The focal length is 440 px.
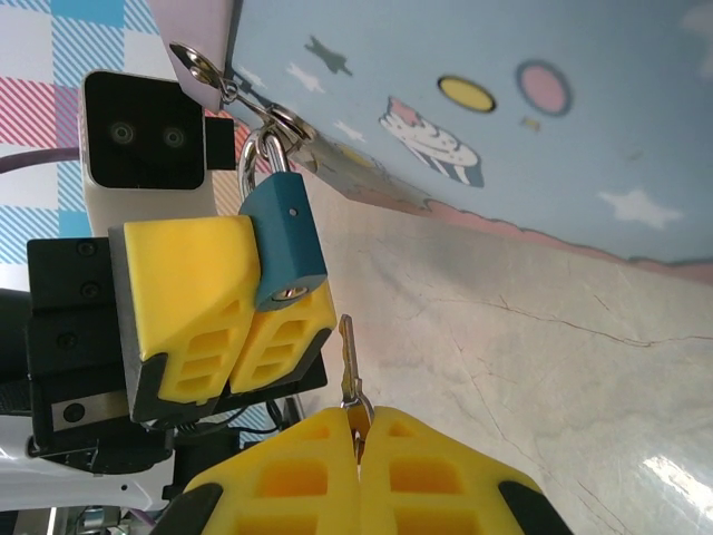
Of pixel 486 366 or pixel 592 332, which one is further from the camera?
pixel 486 366

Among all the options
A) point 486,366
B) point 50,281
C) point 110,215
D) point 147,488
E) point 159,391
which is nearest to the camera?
point 159,391

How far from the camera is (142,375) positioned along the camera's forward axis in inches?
4.14

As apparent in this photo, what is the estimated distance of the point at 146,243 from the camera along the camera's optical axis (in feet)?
0.339

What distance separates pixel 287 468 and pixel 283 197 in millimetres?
52

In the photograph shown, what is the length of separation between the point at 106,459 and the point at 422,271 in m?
0.209

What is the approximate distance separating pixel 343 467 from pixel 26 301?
0.198 meters

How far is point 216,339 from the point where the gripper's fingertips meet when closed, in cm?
4.3

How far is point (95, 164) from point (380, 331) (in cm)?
20.1

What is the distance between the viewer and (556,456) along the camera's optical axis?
146 millimetres

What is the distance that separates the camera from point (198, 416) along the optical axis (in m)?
0.142

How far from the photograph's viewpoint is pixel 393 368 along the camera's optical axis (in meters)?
0.277

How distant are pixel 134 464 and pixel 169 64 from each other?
57.1cm

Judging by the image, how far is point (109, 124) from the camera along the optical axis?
155 millimetres

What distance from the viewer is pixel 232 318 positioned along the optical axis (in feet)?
0.337

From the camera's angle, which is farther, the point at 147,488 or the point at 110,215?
the point at 147,488

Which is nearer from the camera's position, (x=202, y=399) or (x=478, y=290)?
(x=202, y=399)

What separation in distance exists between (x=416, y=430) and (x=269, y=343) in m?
0.055

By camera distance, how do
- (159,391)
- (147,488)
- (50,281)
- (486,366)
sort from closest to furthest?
(159,391) < (50,281) < (486,366) < (147,488)

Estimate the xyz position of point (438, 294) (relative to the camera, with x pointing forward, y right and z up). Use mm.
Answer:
(228, 45, -13)

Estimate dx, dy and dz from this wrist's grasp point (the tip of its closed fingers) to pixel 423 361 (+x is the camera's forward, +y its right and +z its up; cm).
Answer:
(14.7, 3.8, -1.6)

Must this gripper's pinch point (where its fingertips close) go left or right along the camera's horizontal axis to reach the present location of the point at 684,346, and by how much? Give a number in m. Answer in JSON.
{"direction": "right", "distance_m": 0.082}

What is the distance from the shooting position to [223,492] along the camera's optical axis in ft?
0.204

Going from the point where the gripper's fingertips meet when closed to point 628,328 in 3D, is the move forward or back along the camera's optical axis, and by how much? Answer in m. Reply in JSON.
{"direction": "forward", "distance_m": 0.030}

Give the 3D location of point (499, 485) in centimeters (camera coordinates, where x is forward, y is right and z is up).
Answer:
(6.2, 2.1, -3.1)

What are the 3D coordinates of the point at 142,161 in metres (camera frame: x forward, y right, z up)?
(0.163, -0.078, 0.040)

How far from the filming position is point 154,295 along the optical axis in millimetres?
101
